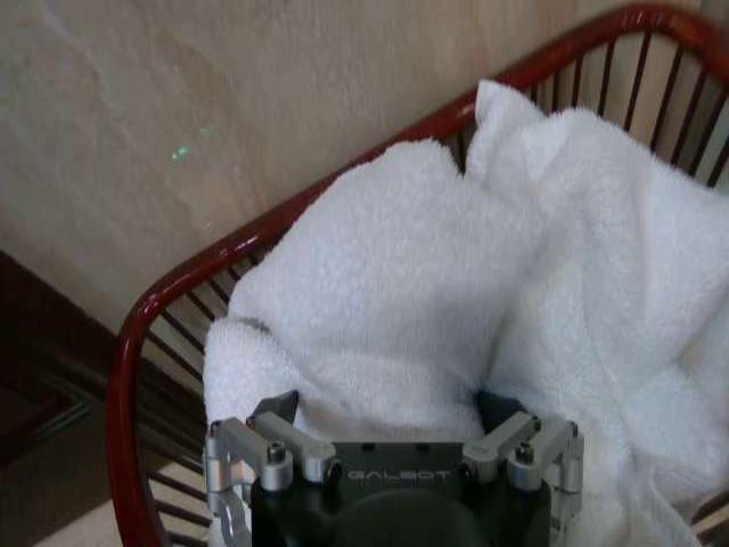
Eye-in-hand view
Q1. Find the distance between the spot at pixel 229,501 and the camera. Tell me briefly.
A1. Measured from the camera, the spot at pixel 229,501 is 14.4 cm away.

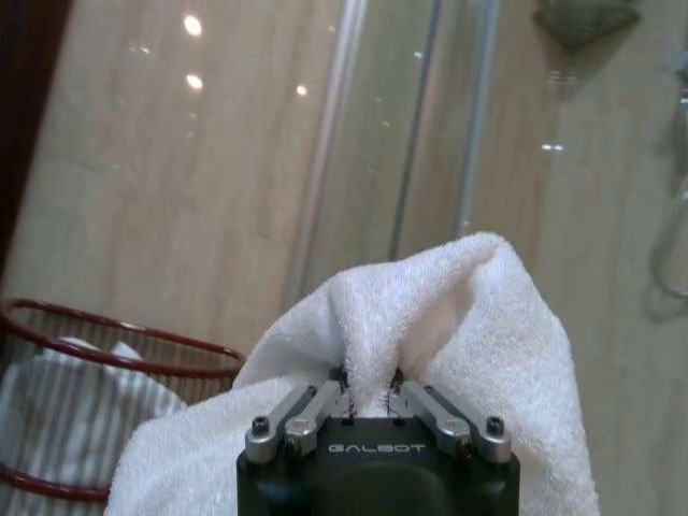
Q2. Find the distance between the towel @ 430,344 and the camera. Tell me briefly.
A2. Measured from the camera, the towel @ 430,344 is 20.5 cm away.

